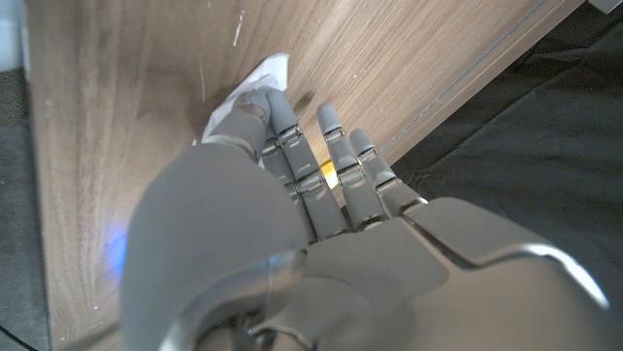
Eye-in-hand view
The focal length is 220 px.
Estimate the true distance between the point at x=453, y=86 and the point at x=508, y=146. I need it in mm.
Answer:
approx. 324 millimeters
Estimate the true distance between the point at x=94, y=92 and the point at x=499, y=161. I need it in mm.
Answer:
approx. 761 millimeters
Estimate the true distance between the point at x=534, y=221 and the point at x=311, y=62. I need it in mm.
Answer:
approx. 693 millimeters
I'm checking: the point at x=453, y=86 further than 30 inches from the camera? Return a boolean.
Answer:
false
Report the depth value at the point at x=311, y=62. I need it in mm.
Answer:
approx. 142 millimeters
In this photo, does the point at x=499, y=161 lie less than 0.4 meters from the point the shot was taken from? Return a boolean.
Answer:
false
